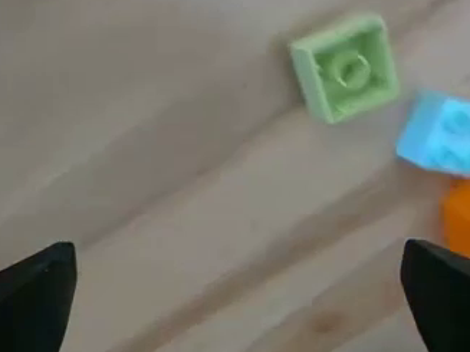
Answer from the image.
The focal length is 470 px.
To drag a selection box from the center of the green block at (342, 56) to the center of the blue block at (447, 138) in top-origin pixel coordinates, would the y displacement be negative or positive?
positive
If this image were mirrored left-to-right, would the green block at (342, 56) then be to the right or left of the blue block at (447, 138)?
right
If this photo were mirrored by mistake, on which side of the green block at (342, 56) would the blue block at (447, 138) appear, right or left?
left
